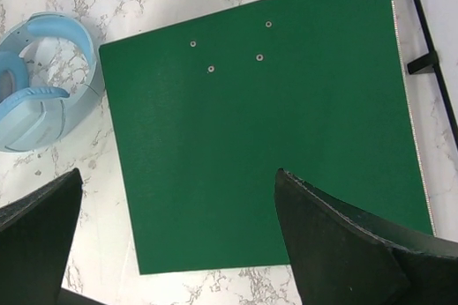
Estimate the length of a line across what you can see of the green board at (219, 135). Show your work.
Physical span ≈ 30.9 cm
Endpoints: (119, 154), (406, 101)
Apparent span = √((406 - 119)² + (154 - 101)²) = 292 px
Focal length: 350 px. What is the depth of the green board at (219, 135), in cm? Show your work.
Depth = focal length · physical span / apparent span = 350 · 30.9 / 292 = 37.0 cm
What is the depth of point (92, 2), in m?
0.538
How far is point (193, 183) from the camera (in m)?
0.393
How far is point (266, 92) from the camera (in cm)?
36.3
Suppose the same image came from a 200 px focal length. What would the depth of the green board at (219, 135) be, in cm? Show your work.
Depth = focal length · physical span / apparent span = 200 · 30.9 / 292 = 21.2 cm
